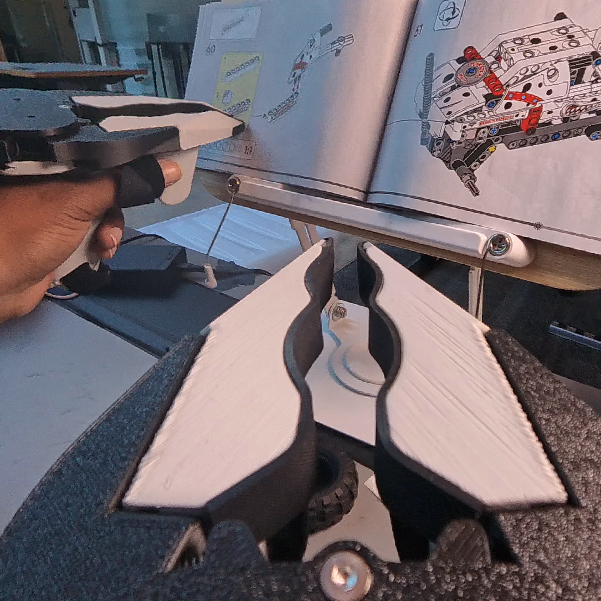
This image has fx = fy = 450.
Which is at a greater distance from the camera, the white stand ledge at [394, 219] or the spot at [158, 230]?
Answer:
spot at [158, 230]
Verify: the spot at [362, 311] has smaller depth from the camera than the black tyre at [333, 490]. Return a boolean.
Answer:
False
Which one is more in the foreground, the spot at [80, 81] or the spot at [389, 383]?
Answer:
spot at [389, 383]
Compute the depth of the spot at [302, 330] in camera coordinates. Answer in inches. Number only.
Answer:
3.9
